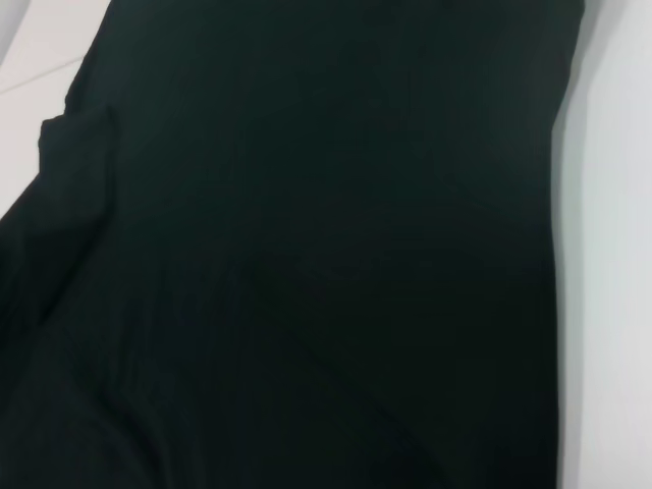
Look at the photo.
**Question:** Depth estimate for the folded sleeve at x=71, y=173, please. Answer in a sentence.
**Answer:** The distance from the camera to the folded sleeve at x=71, y=173 is 50.8 cm.

**Question:** Please tell me the depth of the surface at x=146, y=319 as seen from the camera. Answer in a sentence.
**Answer:** The surface at x=146, y=319 sits 38.6 cm from the camera.

**Question:** How distant is the surface at x=411, y=59 from the folded sleeve at x=71, y=173? Answer in a sentence.
**Answer:** The 3D distance between the folded sleeve at x=71, y=173 and the surface at x=411, y=59 comes to 31.5 cm.

**Question:** Say whether the surface at x=398, y=250 is located less than 20 cm from the camera that shot this. (Y/N)
**Answer:** N.

**Question:** Is the surface at x=411, y=59 or the surface at x=31, y=293 the nearer one? Answer in a sentence.
**Answer:** Of the surface at x=411, y=59 and the surface at x=31, y=293, the shallower in depth is the surface at x=411, y=59.

**Question:** Work out how far the surface at x=130, y=218 is from the camera's viewpoint. Answer in a sentence.
**Answer:** The photo places the surface at x=130, y=218 at a depth of 44.1 cm.

**Question:** Say the depth of the surface at x=454, y=143. Answer in a sentence.
**Answer:** From where the picture was taken, the surface at x=454, y=143 is about 28.8 cm away.

